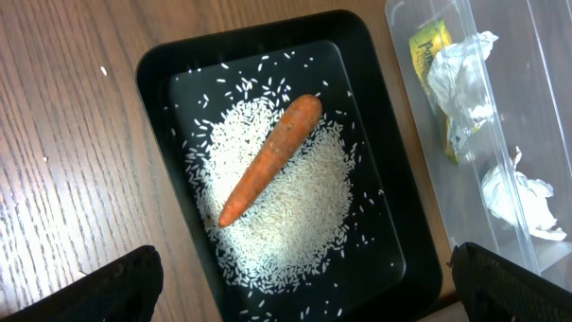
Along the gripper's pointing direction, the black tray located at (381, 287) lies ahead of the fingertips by fourteen centimetres.
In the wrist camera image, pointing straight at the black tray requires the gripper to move down.
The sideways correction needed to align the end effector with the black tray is eight centimetres to the right.
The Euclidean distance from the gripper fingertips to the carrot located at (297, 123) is sixteen centimetres.
